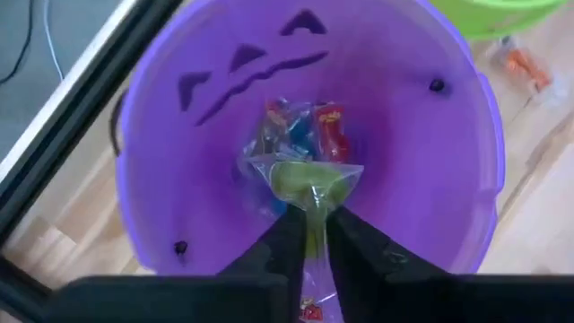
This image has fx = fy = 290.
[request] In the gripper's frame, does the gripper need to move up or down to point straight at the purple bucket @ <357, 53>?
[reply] up
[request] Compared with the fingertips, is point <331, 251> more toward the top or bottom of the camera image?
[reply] bottom
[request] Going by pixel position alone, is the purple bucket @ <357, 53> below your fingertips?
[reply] no
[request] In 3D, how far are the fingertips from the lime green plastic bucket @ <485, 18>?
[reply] 15.0 centimetres
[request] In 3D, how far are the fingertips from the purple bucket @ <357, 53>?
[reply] 12.0 centimetres
